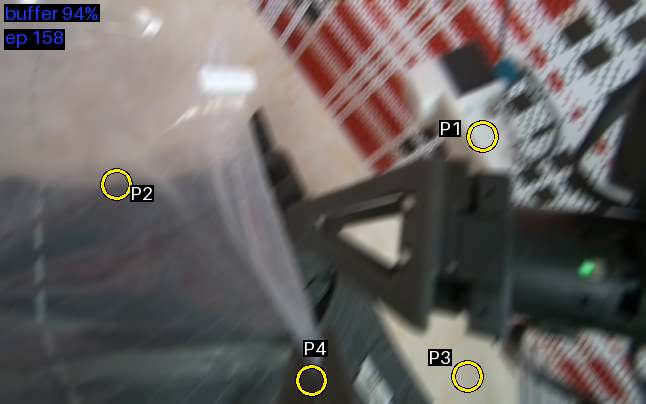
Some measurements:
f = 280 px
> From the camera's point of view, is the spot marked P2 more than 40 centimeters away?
no
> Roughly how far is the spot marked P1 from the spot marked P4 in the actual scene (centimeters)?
15.3 centimeters
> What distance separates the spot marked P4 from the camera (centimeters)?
7.5 centimeters
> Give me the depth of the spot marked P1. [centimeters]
16.6 centimeters
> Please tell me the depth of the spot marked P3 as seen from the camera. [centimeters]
32.8 centimeters
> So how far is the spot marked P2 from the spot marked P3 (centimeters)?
37.6 centimeters
